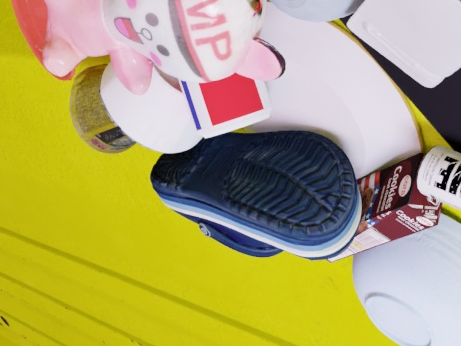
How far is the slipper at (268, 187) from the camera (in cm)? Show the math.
Edges: (155, 192), (360, 192)
Actual span across the view ≈ 18.7 cm
Apparent span = 360 - 155 = 205 px
Focal length ≈ 920 px
Depth = focal length × actual span / apparent span = 920 × 18.7 / 205 = 83.9 cm
